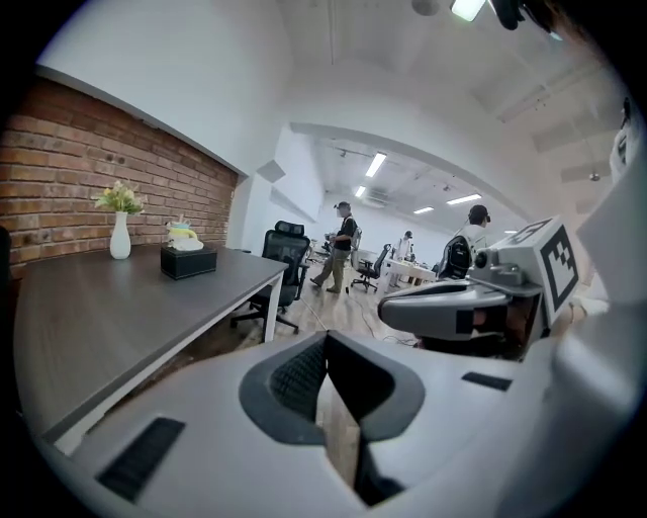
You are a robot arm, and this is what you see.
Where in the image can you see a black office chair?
(285,252)
